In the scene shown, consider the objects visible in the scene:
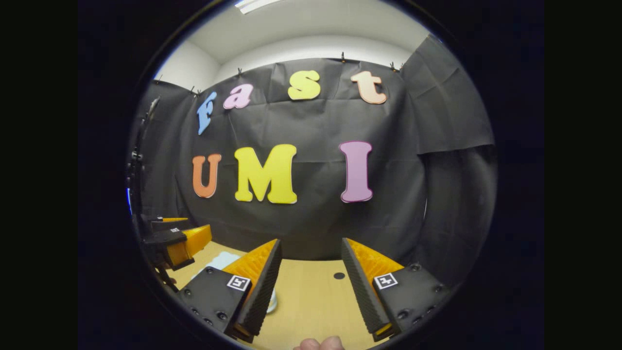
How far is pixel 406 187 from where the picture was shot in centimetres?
76.0

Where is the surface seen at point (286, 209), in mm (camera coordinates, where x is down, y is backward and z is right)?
(120, -828, -118)

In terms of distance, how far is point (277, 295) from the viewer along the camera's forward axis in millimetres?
526

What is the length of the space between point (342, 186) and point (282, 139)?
423 millimetres

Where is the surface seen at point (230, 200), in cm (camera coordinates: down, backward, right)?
(7.1, -87.9, -47.7)

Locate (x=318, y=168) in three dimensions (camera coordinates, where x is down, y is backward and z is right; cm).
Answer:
(-11.7, -78.7, 4.8)

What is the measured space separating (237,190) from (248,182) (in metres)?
0.096

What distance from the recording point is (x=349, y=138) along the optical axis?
2.498ft

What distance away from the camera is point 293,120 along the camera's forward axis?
797 millimetres

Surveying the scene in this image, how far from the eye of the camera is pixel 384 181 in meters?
0.769

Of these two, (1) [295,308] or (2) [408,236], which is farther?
(2) [408,236]

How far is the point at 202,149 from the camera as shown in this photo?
922 millimetres

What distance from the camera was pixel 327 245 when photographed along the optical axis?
0.827 metres

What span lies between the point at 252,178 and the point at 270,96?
1.909 feet

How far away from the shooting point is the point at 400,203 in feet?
2.527

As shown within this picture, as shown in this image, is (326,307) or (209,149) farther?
(209,149)

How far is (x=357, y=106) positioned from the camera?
2.465ft

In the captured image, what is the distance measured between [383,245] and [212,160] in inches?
47.36

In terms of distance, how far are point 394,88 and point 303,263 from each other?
4.381ft

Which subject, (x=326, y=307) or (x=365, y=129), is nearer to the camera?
(x=326, y=307)

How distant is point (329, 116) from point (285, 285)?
38.88 inches
